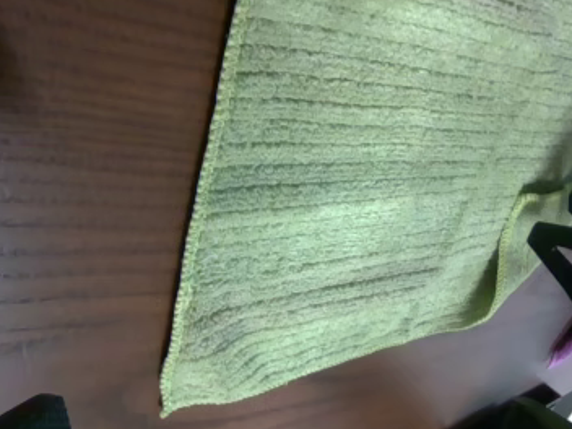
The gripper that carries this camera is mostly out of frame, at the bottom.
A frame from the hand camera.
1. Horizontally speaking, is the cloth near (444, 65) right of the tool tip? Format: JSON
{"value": true}
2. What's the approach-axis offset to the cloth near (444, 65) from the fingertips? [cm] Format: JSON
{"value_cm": 14.3}
